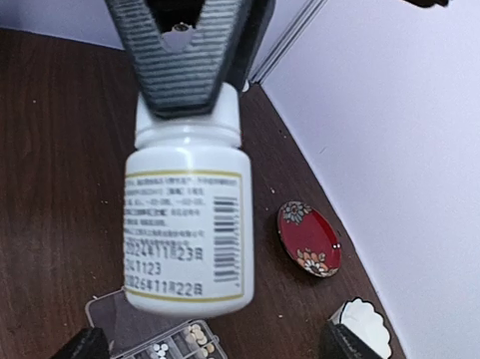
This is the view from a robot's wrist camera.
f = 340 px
<question>To come in line with the gripper, should the pill box seen at (156, 349) be moved right or left in this photo?</question>
<answer>right</answer>
<question>I need the gripper to get away from the pill box seen at (156, 349). In the image, should it go down or up?</question>
<answer>up</answer>
<question>i need to know: does the pill box seen at (156, 349) go farther from the camera or closer to the camera when it's moved to the white bottle?</question>
<answer>closer</answer>
<question>Looking from the white bottle in the image, is the pill box seen at (156, 349) up or down?</question>
<answer>down</answer>
